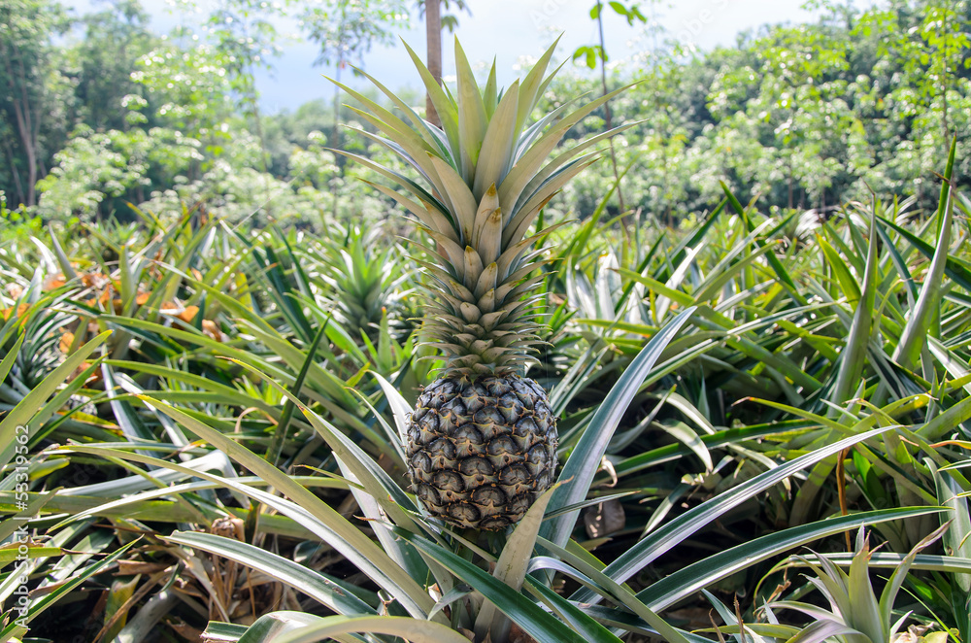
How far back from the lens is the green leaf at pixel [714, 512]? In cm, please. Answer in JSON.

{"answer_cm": 43.7}

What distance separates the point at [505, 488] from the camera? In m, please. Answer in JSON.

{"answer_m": 0.459}

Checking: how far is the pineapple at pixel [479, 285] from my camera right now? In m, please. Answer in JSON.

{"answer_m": 0.472}

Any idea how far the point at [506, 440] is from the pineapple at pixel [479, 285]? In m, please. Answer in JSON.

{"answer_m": 0.123}

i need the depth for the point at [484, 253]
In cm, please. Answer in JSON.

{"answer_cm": 47.1}

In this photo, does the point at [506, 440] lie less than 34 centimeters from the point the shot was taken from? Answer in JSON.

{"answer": false}

